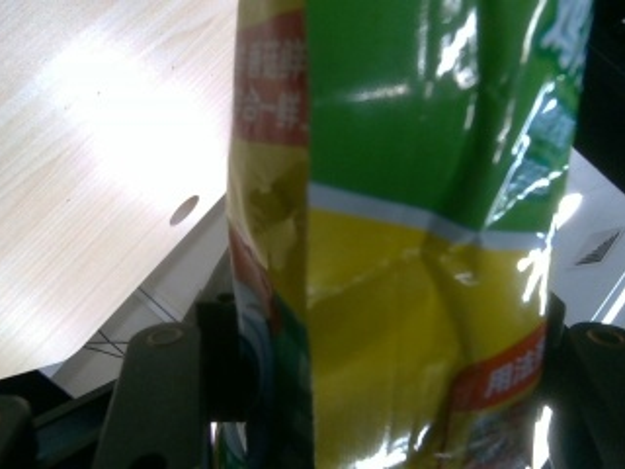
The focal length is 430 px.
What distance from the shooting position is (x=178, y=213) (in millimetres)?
563

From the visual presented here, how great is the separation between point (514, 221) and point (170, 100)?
33.1cm

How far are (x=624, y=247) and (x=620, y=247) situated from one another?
0.069 ft

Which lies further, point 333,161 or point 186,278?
point 186,278

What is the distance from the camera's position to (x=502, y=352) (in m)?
0.064

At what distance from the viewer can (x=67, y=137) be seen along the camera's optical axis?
27.3 centimetres

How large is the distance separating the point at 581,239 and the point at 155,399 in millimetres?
3358

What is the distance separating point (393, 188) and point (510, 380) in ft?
0.118

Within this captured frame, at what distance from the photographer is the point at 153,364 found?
6.7 cm

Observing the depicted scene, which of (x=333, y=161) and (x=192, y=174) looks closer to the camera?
(x=333, y=161)

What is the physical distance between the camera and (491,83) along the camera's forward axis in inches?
2.19

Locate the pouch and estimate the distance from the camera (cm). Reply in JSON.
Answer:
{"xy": [403, 243], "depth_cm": 6.0}

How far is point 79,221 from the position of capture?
36.4 centimetres

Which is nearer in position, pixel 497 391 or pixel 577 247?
pixel 497 391

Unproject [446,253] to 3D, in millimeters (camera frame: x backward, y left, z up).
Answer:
(-61, -19, -3)

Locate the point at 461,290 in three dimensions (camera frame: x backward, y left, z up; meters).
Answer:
(-0.062, -0.022, -0.008)

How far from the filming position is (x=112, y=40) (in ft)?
0.796

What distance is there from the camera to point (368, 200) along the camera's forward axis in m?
0.057
